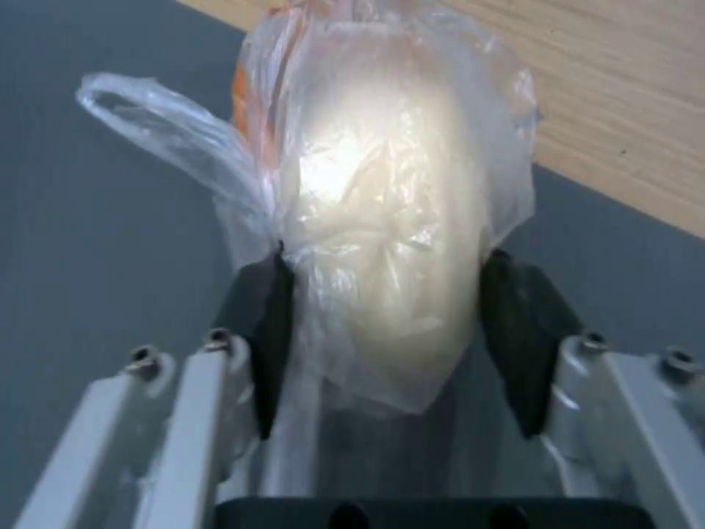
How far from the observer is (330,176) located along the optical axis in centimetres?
10.4

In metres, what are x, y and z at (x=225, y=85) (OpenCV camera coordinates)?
(-0.062, -0.064, 0.169)

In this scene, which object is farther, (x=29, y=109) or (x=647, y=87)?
(x=647, y=87)

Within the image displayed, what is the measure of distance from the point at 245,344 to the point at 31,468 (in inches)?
3.07

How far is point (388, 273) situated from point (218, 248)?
0.236 feet

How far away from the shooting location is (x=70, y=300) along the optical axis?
122mm

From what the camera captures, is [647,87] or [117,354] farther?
[647,87]

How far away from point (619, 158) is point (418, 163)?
154 mm

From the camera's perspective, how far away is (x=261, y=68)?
0.124 metres

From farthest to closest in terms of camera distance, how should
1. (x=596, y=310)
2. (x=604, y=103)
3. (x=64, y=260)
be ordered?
(x=604, y=103)
(x=596, y=310)
(x=64, y=260)

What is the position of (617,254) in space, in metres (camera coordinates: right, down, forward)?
(0.122, -0.004, 0.164)

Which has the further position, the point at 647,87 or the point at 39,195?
the point at 647,87

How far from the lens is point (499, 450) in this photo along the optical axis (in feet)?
0.404

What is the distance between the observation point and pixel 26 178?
13.7 cm

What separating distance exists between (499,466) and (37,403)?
150 mm

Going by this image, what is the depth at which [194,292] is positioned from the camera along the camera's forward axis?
130 mm

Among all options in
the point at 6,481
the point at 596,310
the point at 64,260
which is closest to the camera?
the point at 6,481

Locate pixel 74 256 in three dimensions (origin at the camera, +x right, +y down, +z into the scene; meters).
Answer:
(-0.102, -0.002, 0.128)

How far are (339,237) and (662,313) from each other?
15.0 centimetres

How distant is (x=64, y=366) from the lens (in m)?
0.114

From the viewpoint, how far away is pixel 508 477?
120 mm

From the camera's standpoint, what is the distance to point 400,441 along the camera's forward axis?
121 mm

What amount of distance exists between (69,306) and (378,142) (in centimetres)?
11.3
